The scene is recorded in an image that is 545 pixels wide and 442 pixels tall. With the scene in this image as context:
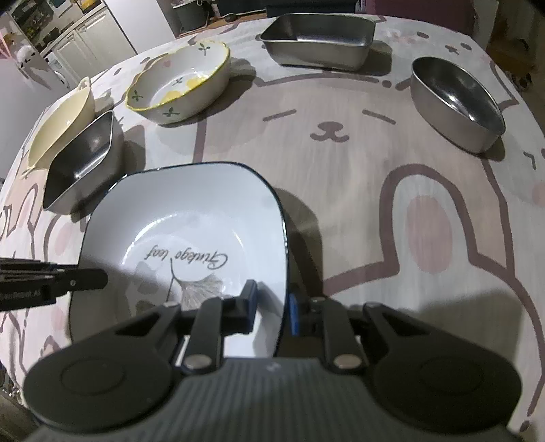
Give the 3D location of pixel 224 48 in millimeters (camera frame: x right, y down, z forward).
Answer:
(-61, -232, 256)

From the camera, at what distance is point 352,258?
0.177 m

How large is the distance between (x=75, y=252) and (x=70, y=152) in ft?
0.492

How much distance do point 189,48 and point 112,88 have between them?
21.9cm

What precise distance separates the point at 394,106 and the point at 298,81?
0.116m

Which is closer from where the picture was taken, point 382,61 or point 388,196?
point 388,196

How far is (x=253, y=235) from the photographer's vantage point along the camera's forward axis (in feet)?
0.544

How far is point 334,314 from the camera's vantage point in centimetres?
8.2

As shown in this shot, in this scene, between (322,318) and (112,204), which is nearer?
(322,318)

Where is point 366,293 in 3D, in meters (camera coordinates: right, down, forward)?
(0.065, 0.044, 0.165)

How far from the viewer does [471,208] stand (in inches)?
6.67

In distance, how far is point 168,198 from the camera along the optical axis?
18.9 centimetres

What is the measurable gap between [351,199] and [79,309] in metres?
0.240

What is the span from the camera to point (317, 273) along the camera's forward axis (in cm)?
17.8

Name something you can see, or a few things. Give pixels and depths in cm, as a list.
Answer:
- round steel bowl (456, 101): 20.2 cm

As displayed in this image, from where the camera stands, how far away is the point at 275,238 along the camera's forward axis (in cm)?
14.4

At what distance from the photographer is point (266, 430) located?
3.6cm

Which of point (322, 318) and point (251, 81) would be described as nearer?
point (322, 318)
